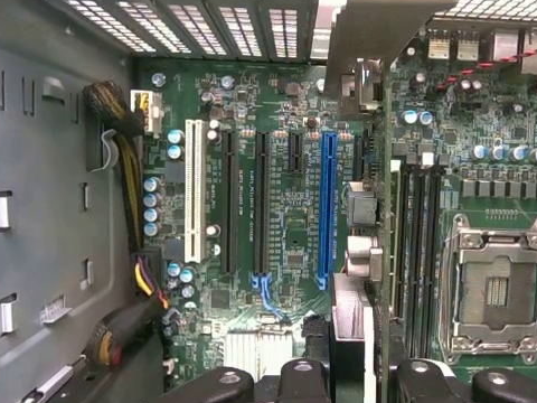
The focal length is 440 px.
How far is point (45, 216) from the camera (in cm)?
18.2
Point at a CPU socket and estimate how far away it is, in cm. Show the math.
Pixel: (496, 298)
Endpoints: (493, 353), (499, 229)
Size in pixels = √((499 − 493)² + (353 − 229)²) = 124 px
Physical size ≈ 8.4 cm
Distance = focal length × physical size / size in pixels = 440 × 8.4 / 124 = 29.8 cm
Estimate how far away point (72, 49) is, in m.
0.198
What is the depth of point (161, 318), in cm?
27.2
